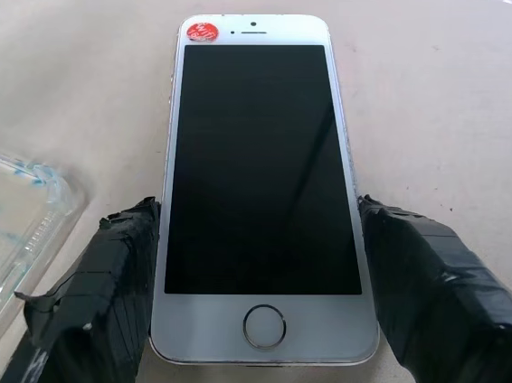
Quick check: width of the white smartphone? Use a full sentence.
A gripper closing on the white smartphone needs an opening of about 54 mm.

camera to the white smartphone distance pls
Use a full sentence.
The camera sees the white smartphone at a depth of 103 mm.

